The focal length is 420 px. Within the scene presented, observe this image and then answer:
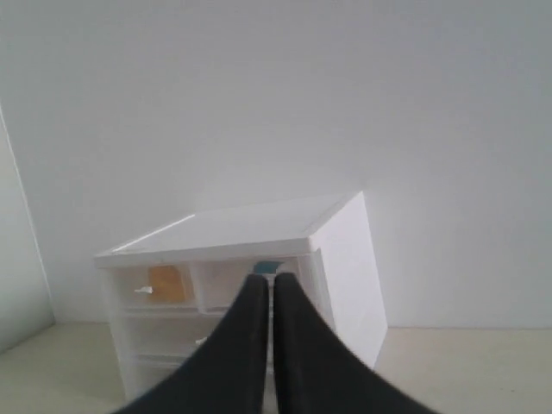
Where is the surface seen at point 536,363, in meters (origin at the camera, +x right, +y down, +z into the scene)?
(0.340, 0.228, 0.556)

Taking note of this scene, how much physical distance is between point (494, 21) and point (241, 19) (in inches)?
15.12

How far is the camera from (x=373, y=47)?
0.644 m

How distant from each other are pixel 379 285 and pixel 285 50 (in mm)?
420

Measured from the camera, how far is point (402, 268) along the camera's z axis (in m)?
0.694

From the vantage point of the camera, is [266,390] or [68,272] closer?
[266,390]

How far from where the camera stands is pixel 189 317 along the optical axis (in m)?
0.582

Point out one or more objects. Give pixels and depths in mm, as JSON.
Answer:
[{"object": "cabinet", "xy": [260, 228], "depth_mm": 575}]

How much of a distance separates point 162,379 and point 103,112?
53.9 cm

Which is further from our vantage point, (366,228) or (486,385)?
(366,228)

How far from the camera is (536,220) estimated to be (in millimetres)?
604

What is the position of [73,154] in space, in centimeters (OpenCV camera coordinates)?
(-43.8, -7.3, 93.9)

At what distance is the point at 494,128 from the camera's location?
0.602m

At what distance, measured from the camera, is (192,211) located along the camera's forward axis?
32.95 inches

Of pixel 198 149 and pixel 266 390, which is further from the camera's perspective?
pixel 198 149

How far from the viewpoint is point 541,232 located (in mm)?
604

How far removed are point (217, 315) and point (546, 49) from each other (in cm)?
55.1

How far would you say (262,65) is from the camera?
71.9cm
